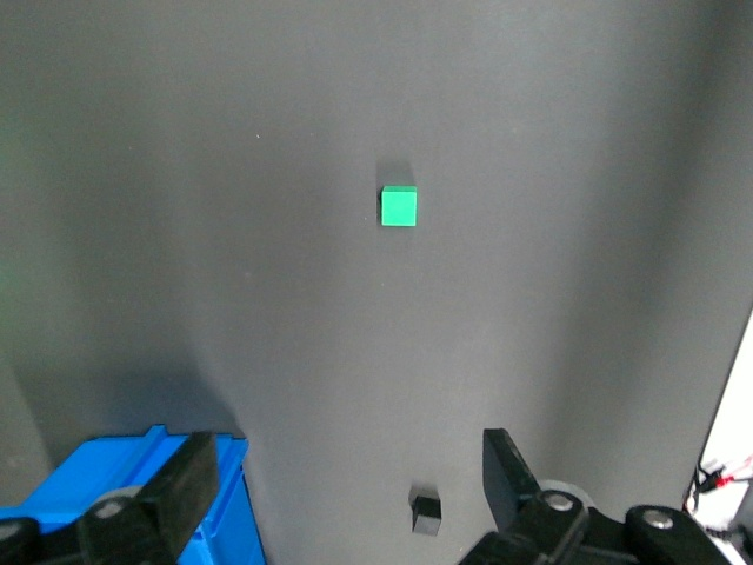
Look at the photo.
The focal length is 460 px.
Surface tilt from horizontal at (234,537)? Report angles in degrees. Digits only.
86
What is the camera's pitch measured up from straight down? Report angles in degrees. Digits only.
22
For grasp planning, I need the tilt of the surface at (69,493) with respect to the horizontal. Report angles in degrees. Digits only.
77
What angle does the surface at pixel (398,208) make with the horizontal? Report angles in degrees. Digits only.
1
